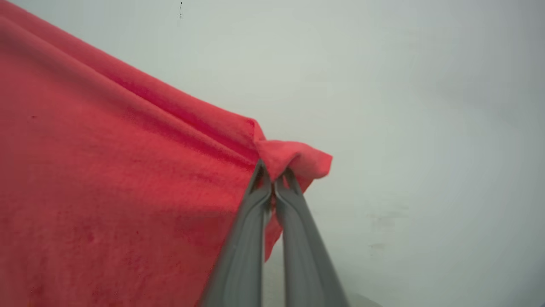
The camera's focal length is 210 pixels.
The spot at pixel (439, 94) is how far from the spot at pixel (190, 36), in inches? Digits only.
23.3
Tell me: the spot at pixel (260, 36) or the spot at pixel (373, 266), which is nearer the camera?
spot at pixel (260, 36)
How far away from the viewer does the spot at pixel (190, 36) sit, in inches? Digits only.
20.3
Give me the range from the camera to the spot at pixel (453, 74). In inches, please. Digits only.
16.5
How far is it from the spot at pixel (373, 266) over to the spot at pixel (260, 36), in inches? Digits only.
28.1
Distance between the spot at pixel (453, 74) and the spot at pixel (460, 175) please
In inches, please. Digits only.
9.2
